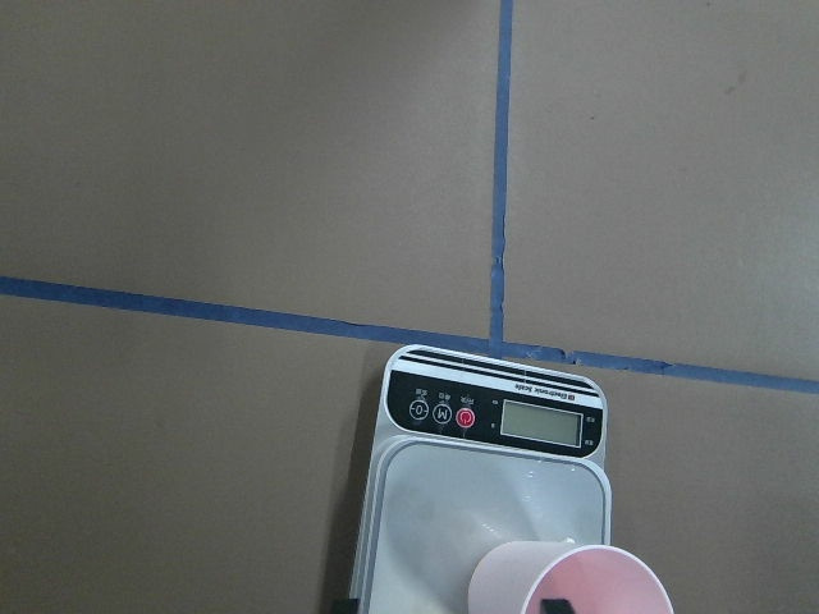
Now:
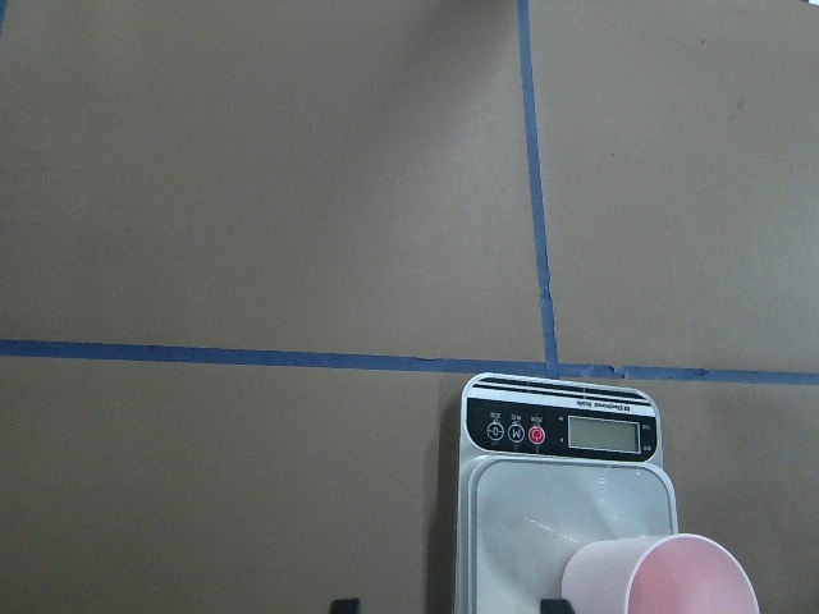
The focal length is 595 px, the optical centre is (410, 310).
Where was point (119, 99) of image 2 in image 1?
[32, 2]
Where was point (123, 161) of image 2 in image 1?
[28, 72]
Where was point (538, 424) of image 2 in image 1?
[468, 405]
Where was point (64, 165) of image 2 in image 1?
out of view
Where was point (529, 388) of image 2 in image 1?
[463, 365]
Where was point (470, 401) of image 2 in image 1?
[394, 374]
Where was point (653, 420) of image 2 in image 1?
[599, 412]
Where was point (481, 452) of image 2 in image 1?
[400, 431]
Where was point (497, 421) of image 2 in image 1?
[422, 399]
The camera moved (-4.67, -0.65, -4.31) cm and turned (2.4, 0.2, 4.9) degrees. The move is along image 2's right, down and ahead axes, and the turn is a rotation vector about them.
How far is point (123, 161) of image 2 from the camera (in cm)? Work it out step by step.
In image 1: (28, 72)
Lens distortion: small
Without the rotation = (28, 72) rotated by (-2.4, -0.2, -4.9) degrees = (13, 133)
Parallax in x = 13 - 123 = -110 px
Pixels from centre = 13 - 410 = -397 px
Depth = (focal length · move right - pixels from centre · move ahead) / parallax = (595 · (-4.67) - (-397) · (-4.31)) / (-110) = (-2778.65 - 1711.07) / (-110) = -4489.72 / (-110) = 40.8 cm
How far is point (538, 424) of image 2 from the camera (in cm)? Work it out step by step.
In image 1: (468, 405)
Lens distortion: small
Without the rotation = (468, 405) rotated by (-2.4, -0.2, -4.9) degrees = (475, 425)
Parallax in x = 475 - 538 = -63 px
Pixels from centre = 475 - 410 = 65 px
Depth = (focal length · move right - pixels from centre · move ahead) / parallax = (595 · (-4.67) - 65 · (-4.31)) / (-63) = (-2778.65 - (-280.15)) / (-63) = -2498.5 / (-63) = 39.7 cm
